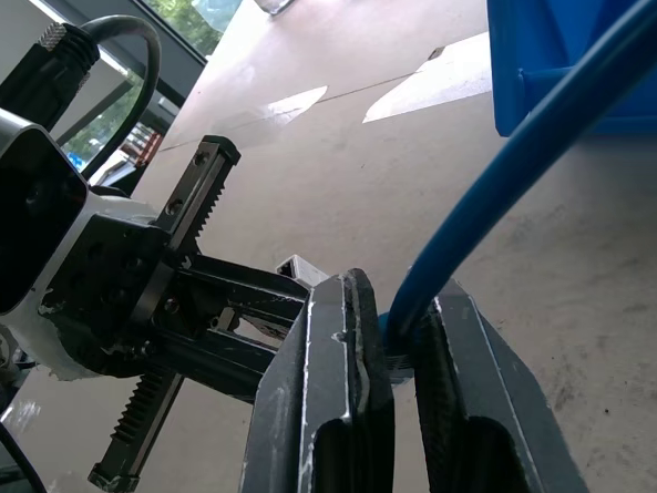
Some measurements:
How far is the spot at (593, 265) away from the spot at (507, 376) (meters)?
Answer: They're about 0.141 m apart.
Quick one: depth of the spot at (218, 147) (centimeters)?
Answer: Somewhere near 16.3 cm.
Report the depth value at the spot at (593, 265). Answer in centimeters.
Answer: 17.9 cm, roughly.
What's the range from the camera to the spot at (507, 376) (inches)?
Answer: Estimated at 2.5 in.
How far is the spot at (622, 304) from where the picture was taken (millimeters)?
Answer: About 165 mm from the camera.
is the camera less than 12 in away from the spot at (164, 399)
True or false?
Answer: True.
